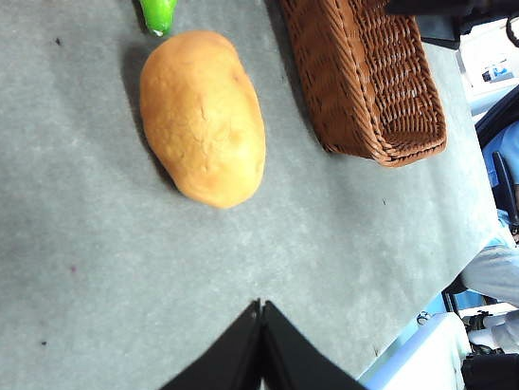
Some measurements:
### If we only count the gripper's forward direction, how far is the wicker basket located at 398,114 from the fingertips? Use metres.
Approx. 0.369m.

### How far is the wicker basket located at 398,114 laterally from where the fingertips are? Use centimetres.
Something like 14.9cm right.

